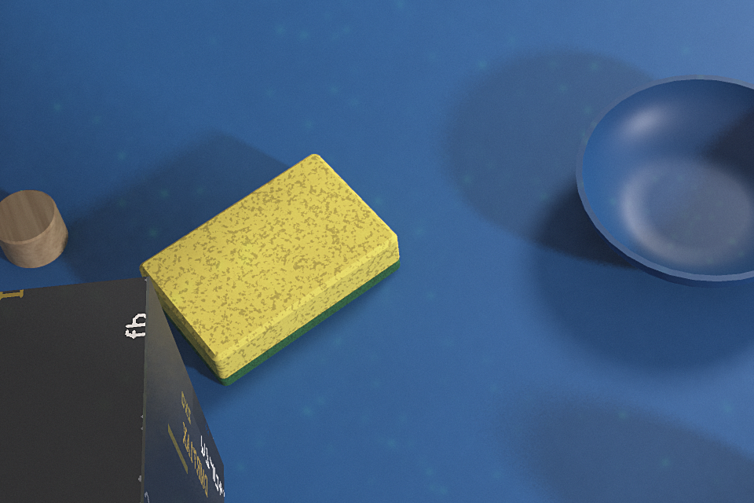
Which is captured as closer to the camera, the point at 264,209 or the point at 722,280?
the point at 722,280

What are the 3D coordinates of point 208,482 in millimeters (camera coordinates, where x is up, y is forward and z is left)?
(-93, 561, 68)

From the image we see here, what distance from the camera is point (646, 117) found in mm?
675

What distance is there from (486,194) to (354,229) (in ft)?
0.248

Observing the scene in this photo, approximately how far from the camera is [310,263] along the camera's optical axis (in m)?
0.632

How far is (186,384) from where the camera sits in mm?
532

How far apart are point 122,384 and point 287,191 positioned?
0.216 meters

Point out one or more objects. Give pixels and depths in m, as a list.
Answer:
- cylinder (31,229): 0.659 m

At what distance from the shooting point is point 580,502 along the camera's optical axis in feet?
1.920

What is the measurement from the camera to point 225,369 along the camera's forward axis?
617mm

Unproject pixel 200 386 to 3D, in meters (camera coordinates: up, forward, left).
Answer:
(-0.061, 0.631, 0.080)

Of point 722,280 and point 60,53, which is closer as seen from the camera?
point 722,280

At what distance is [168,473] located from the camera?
1.568 feet

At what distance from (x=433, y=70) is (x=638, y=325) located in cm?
18.2

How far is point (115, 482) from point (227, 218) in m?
0.231

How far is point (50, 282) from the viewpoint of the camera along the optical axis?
66.9 centimetres

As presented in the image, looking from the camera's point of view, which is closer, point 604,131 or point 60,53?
point 604,131

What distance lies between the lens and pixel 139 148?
0.710m
